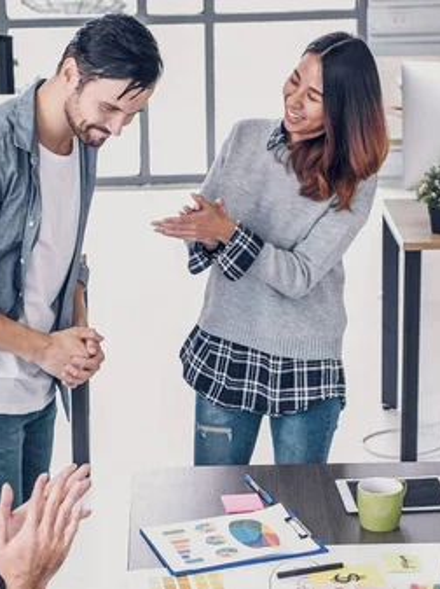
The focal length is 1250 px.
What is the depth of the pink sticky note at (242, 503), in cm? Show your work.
Endpoints: (222, 504), (263, 502)
Real span: about 7.2 cm
Apparent span = sqrt((263 - 222)^2 + (504 - 502)^2) = 41 px
Distance = focal length * real span / apparent span = 1250 * 7.2 / 41 = 219.5 cm
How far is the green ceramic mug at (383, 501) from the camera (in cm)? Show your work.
Endpoints: (380, 477), (380, 532)
Real span: about 9.4 cm
Apparent span = 532 - 477 = 55 px
Distance = focal length * real span / apparent span = 1250 * 9.4 / 55 = 213.6 cm
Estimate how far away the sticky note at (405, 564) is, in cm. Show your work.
Endpoints: (382, 563), (422, 564)
Real span: about 6.5 cm
Apparent span = sqrt((422 - 382)^2 + (564 - 563)^2) = 40 px
Distance = focal length * real span / apparent span = 1250 * 6.5 / 40 = 203.1 cm
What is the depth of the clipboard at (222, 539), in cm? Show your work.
Endpoints: (152, 552), (304, 526)
Real span: about 25.5 cm
Apparent span = sqrt((304 - 152)^2 + (552 - 526)^2) = 154 px
Distance = focal length * real span / apparent span = 1250 * 25.5 / 154 = 207.0 cm
